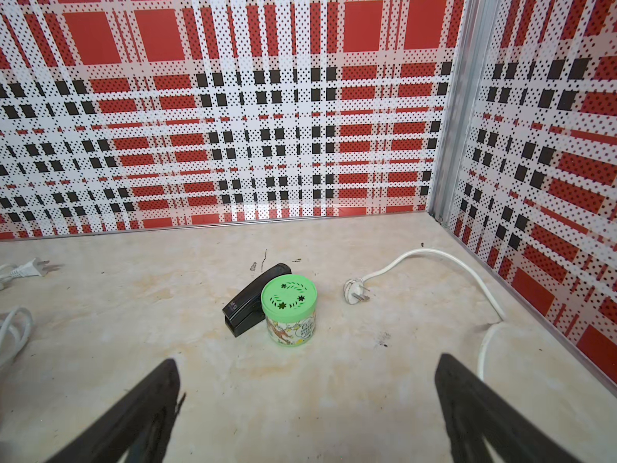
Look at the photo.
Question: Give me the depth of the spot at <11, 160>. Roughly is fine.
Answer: 52 cm.

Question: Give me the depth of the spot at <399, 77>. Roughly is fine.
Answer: 51 cm.

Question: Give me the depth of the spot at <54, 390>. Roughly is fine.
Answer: 28 cm.

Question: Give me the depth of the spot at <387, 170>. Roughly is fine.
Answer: 60 cm.

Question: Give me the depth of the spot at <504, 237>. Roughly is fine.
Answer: 46 cm.

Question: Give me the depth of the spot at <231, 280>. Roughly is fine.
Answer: 42 cm.

